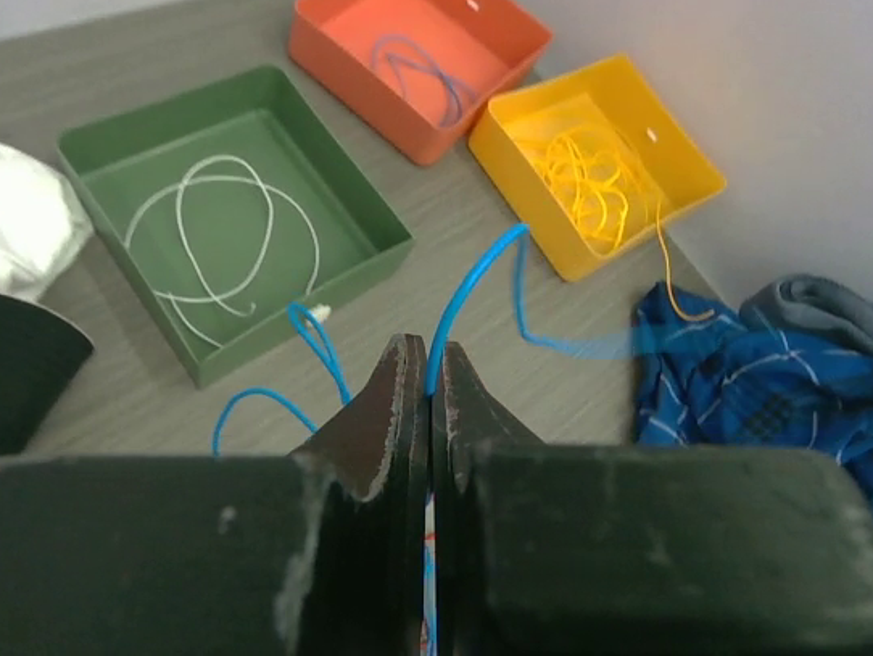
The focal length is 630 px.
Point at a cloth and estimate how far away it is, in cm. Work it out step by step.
Pixel: (799, 302)
Endpoints: (833, 341), (848, 289)
Apparent span = √((848 − 833)² + (341 − 289)²) = 54 px
Actual span ≈ 4.5 cm
Distance = focal length × actual span ÷ apparent span = 630 × 4.5 ÷ 54 = 52.5 cm
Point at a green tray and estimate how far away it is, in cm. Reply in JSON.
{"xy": [252, 116], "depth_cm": 55.3}
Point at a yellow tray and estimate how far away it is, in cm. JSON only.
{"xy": [606, 95], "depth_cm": 70.2}
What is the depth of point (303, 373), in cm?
47.6
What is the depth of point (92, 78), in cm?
52.2
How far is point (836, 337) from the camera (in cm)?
52.8
